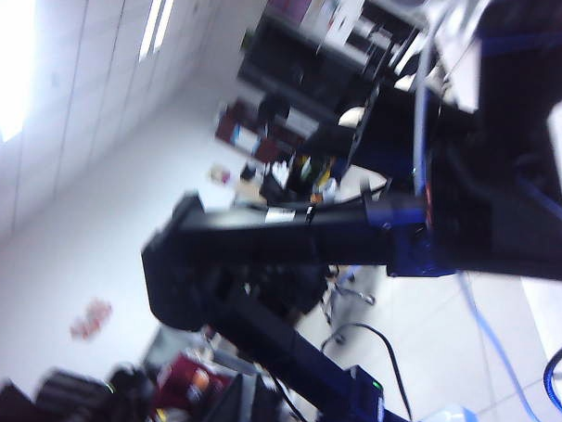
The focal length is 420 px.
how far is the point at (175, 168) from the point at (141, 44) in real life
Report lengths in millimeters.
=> 1352
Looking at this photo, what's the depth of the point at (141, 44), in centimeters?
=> 418.4
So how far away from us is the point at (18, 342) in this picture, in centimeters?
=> 324.6
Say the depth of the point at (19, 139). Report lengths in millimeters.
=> 3187
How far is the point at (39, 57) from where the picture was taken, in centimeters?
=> 290.1
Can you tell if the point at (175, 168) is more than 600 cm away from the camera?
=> nope
